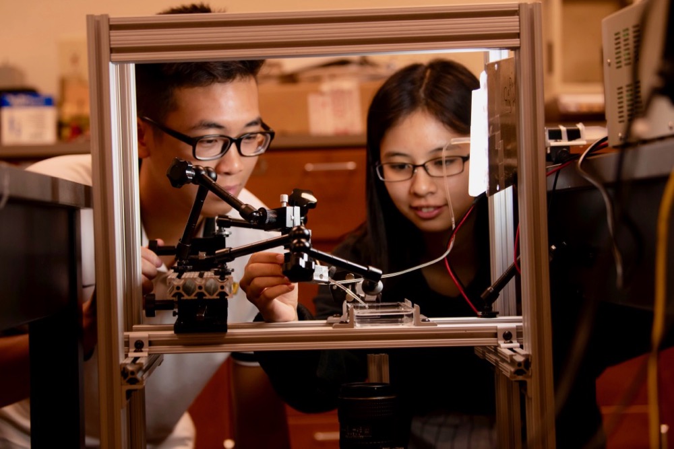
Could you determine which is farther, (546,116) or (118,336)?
(546,116)

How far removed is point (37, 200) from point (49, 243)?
13 cm

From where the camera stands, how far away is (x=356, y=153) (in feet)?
7.80

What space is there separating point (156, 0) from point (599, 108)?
203cm

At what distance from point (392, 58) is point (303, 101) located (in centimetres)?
44

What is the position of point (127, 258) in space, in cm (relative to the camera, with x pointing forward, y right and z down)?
(106, -36, 6)

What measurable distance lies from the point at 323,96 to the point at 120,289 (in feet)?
5.36

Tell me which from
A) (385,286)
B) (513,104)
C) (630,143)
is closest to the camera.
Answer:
(630,143)

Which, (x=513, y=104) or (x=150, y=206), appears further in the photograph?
(x=150, y=206)

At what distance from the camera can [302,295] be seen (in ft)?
4.13

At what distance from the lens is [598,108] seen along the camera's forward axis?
8.18 ft

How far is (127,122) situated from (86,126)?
5.08 feet

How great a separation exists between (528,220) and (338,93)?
5.28ft

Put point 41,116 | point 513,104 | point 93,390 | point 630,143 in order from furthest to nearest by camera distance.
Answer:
point 41,116 → point 93,390 → point 513,104 → point 630,143

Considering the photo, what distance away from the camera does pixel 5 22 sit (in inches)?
114

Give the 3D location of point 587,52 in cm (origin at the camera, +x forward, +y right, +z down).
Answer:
(266, 107, -74)

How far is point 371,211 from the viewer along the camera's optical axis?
5.00 ft

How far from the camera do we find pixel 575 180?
1.02m

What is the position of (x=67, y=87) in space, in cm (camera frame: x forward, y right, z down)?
(262, -113, -58)

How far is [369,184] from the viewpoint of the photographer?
1.53m

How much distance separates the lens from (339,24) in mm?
959

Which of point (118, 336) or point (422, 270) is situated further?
point (422, 270)

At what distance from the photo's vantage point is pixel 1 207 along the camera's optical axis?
0.82 meters
